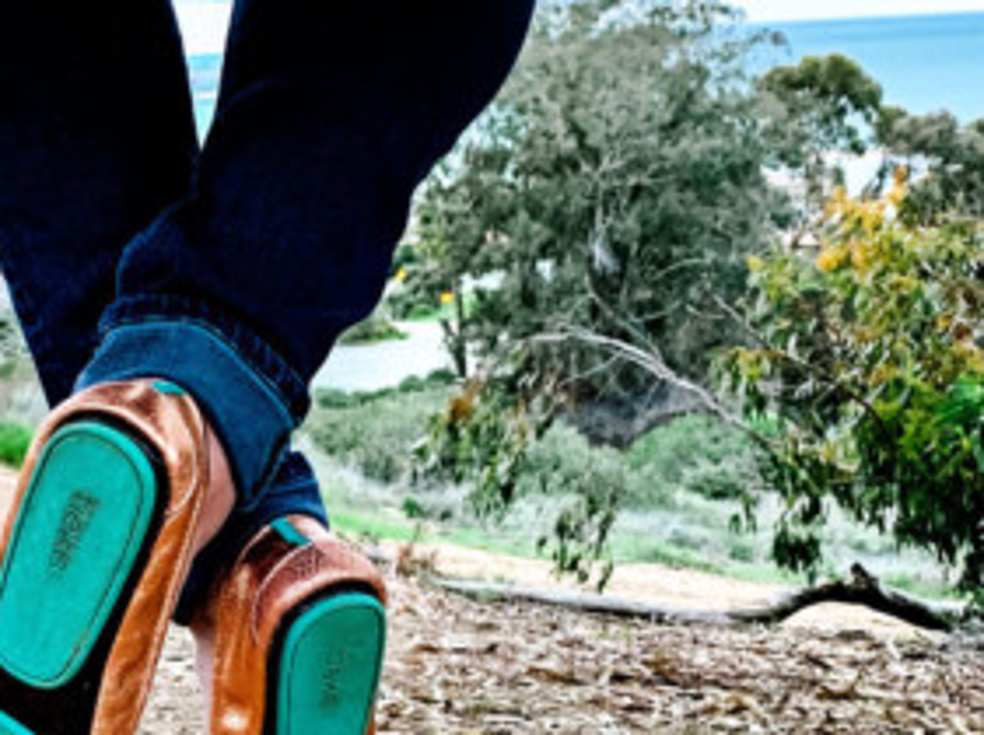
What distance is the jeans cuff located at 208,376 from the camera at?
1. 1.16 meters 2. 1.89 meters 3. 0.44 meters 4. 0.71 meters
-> 1
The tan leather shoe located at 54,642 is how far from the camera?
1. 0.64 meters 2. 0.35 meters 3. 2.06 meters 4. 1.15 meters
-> 4
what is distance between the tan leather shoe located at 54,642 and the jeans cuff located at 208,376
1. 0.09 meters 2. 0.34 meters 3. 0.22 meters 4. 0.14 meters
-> 4
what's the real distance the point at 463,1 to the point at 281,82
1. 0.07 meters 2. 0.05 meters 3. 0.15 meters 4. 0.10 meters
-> 4
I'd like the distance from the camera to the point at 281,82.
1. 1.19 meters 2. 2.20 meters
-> 1
